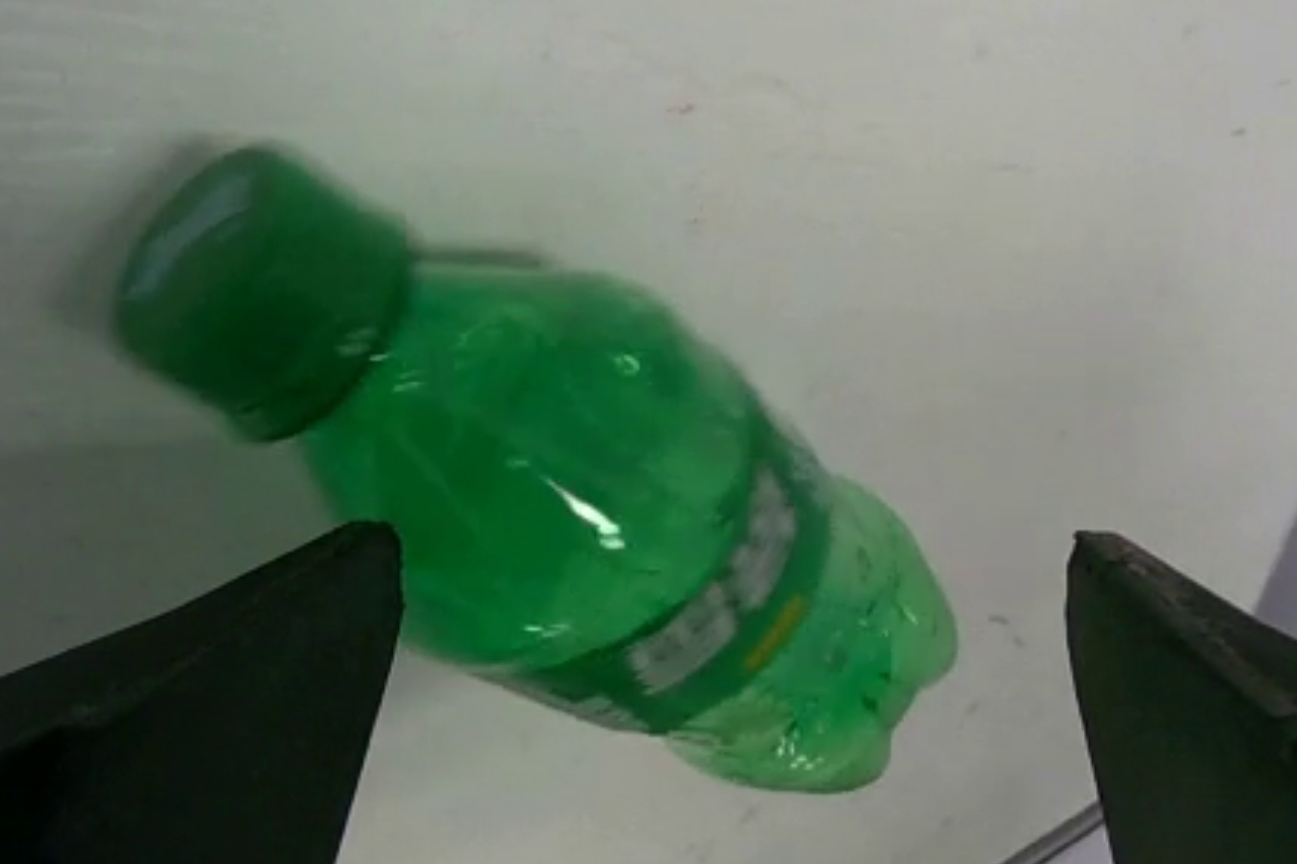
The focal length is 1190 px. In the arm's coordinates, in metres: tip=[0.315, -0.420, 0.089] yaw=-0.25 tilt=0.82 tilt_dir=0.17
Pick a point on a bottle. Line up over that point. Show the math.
Bottle: at (628, 550)
Spot straight below the gripper: (650, 497)
Offset right in the picture: about -0.006 m
Offset up in the picture: about -0.005 m
Picture right, in the arm's axes = (cos(yaw), sin(yaw)) = (cos(-0.25), sin(-0.25)) = (0.969, -0.247)
Picture up, in the arm's axes = (-sin(yaw), cos(yaw)) = (0.247, 0.969)
Move = offset right * picture right + offset up * picture up = -0.006 * (0.969, -0.247) + (-0.005) * (0.247, 0.969) = (-0.007, -0.003) m
Goal = tip + move = (0.315, -0.420) + (-0.007, -0.003) = (0.308, -0.423) m
Distance to move = sqrt((-0.007)^2 + (-0.003)^2) = 0.008 m
Lined up before the move (within 0.02 m)? 0.008 < 0.02, so yes
